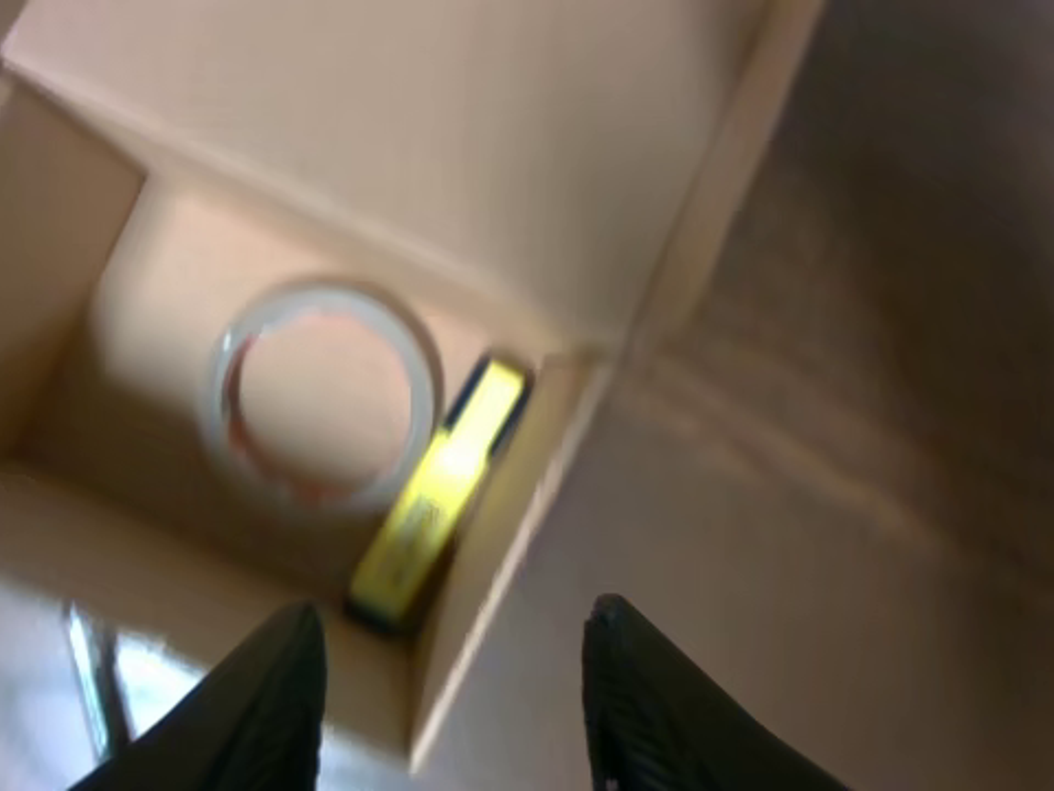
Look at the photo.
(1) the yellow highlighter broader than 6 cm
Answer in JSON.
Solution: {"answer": false}
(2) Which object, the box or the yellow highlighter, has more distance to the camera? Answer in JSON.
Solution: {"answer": "yellow highlighter"}
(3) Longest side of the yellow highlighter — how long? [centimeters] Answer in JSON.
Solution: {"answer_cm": 11.9}
